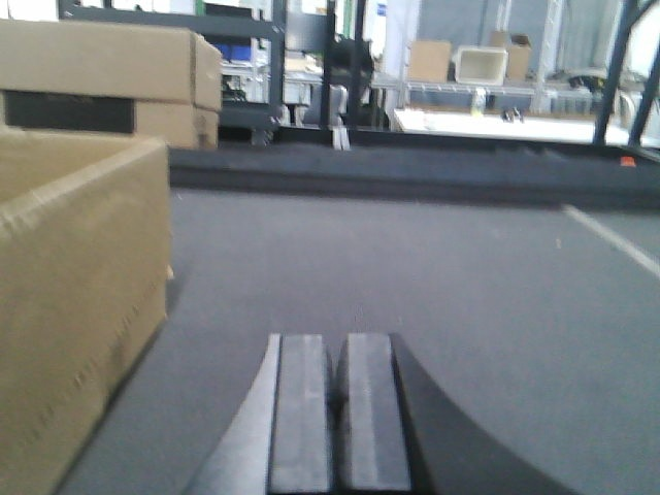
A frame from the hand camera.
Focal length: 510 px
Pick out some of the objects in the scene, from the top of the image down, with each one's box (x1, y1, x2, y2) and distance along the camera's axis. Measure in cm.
- stacked cardboard box: [0, 21, 222, 148]; 96.0 cm
- open cardboard box: [0, 130, 170, 495]; 34.3 cm

